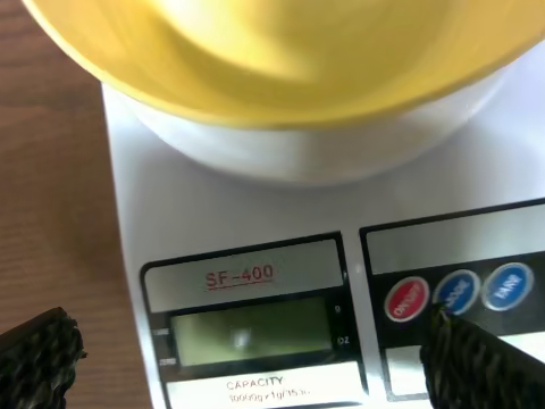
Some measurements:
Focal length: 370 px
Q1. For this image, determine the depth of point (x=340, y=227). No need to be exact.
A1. 116 millimeters

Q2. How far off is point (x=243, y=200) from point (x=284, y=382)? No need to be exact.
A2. 60 millimeters

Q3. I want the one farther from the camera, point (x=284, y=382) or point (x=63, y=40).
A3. point (x=284, y=382)

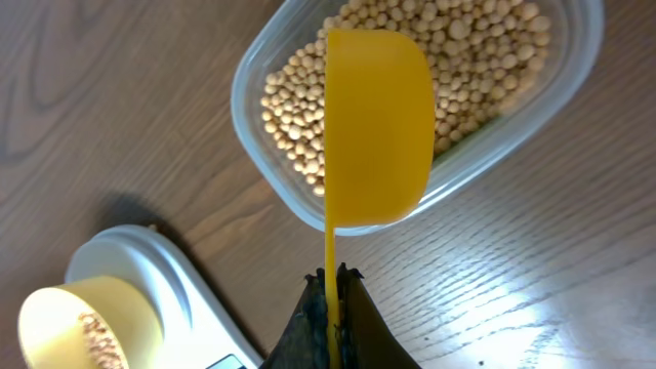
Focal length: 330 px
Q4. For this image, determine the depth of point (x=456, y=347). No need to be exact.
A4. 238 millimeters

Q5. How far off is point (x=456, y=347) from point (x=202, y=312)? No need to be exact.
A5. 206 millimeters

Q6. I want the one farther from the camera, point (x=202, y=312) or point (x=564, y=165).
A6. point (x=202, y=312)

